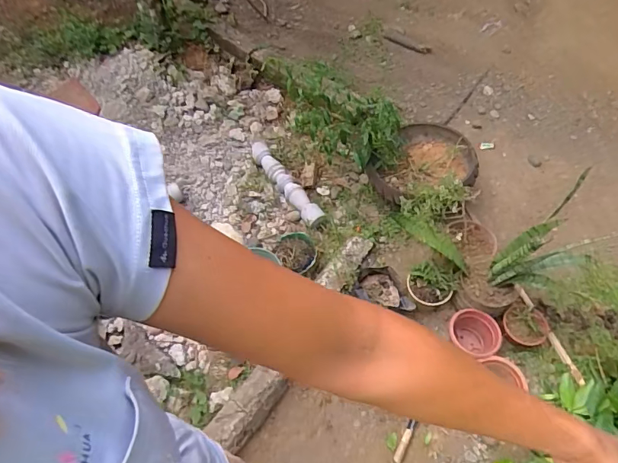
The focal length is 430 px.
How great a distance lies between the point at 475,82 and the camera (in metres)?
2.096

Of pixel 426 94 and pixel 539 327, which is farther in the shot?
pixel 426 94

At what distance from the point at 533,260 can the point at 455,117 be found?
975 millimetres

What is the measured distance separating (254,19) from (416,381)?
223.7cm

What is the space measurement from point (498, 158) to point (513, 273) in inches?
29.28

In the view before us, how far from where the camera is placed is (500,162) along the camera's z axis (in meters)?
1.802

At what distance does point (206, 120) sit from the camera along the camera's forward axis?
186.2cm

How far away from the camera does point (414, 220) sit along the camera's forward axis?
128.4 cm

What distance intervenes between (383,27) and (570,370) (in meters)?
1.862

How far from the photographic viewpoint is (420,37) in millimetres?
2340

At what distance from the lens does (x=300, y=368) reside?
11.26 inches

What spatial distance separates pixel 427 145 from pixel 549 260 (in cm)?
69.3

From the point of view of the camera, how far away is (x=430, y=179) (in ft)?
5.202

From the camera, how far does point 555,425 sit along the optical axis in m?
0.373

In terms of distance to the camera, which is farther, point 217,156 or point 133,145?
point 217,156

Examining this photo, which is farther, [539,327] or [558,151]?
[558,151]

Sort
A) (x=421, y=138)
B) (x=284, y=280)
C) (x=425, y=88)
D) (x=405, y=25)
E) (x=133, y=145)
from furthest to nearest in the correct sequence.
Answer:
(x=405, y=25) > (x=425, y=88) > (x=421, y=138) > (x=284, y=280) > (x=133, y=145)

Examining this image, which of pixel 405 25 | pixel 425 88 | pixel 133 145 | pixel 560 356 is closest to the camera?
pixel 133 145

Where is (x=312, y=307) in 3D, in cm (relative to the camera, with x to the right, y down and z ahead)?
(0.2, 4.9, 27.7)

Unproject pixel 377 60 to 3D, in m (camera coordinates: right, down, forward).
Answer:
(0.352, -0.879, 2.204)

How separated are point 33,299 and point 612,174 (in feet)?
6.773

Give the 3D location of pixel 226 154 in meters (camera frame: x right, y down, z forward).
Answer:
(-0.345, -0.321, 1.798)

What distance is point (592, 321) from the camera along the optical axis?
4.506 ft
